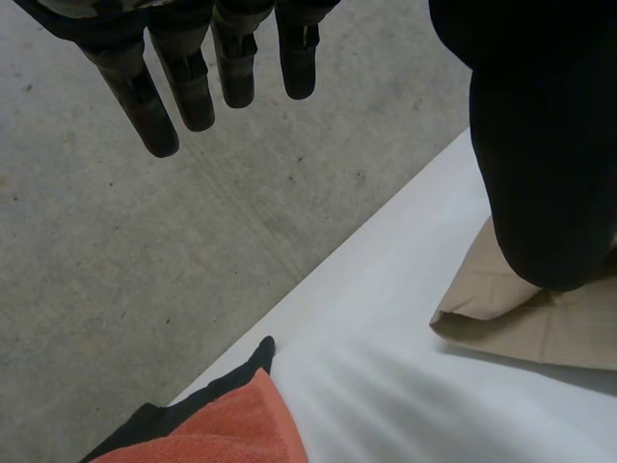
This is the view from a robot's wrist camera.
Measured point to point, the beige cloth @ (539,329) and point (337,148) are 53.5 centimeters apart.
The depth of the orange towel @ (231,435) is 33.4 centimeters.
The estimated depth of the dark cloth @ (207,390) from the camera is 51.8 centimeters.
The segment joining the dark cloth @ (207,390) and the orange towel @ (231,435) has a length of 20.1 centimeters.
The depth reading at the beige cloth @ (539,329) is 22.8 centimeters.
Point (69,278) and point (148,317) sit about 12.6 centimeters from each other.
